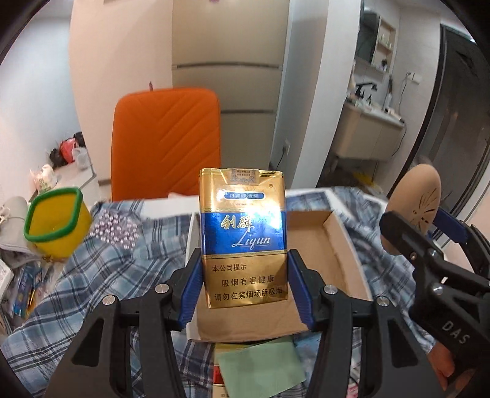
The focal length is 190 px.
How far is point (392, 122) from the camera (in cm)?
106.7
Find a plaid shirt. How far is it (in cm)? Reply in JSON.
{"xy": [101, 268], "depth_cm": 19.9}
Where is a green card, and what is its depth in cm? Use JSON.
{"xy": [249, 365], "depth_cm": 14.1}
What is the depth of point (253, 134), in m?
0.945
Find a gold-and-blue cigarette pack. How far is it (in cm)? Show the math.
Position in the image: (244, 248)
Edge pixels: (201, 238), (285, 235)
Apparent size = sqrt((285 - 201)**2 + (238 - 235)**2) = 84 px
Physical size ~ 5.0 cm
Depth = focal length * physical size / apparent size = 190 * 5.0 / 84 = 11.3 cm
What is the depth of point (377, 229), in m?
0.323
